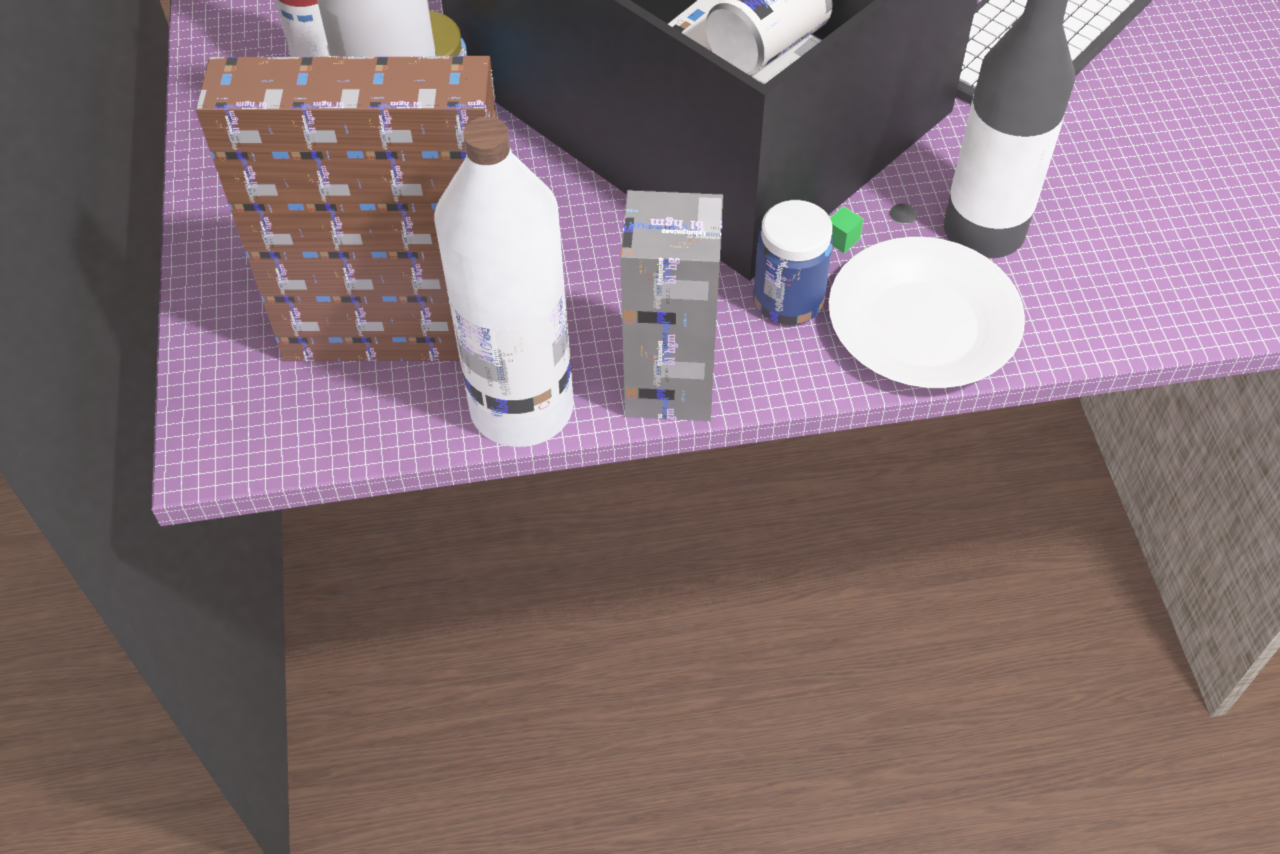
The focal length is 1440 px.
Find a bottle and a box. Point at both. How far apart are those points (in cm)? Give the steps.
Bottle: pixel (506, 290), depth ≈ 102.5 cm
Box: pixel (345, 193), depth ≈ 107.0 cm
Gap across the image ≈ 14.6 cm
Depth gap = 107.0 − 102.5 = 4.5 cm
Straight-line distance = √(gap across the image² + depth gap²) = √(14.6² + 4.5²) = 15.3 cm
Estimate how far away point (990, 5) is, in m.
1.47
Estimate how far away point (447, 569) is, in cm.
208.6
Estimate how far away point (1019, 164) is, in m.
1.20
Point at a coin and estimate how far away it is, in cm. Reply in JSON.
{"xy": [903, 214], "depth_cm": 133.0}
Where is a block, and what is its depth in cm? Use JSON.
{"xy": [845, 229], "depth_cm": 128.6}
